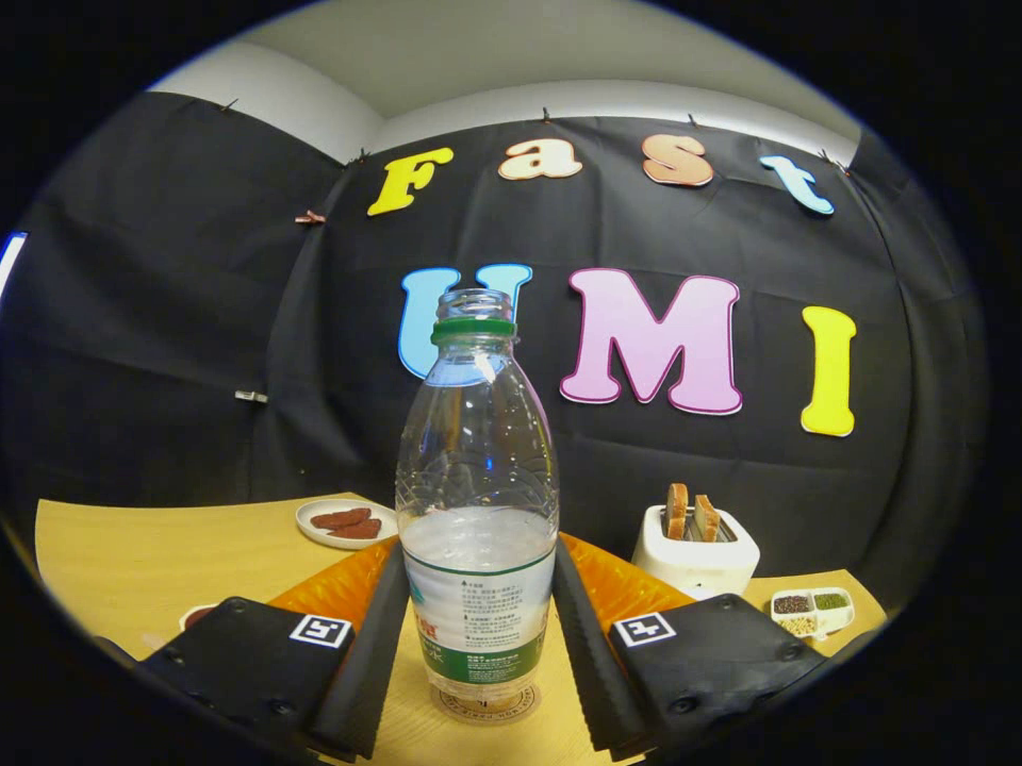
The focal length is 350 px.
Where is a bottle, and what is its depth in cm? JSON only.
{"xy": [477, 475], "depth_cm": 10.1}
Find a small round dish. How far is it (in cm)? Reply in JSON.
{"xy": [326, 506], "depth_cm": 63.0}
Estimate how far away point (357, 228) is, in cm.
99.5
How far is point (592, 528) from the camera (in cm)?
57.4
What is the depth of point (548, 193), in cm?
73.1
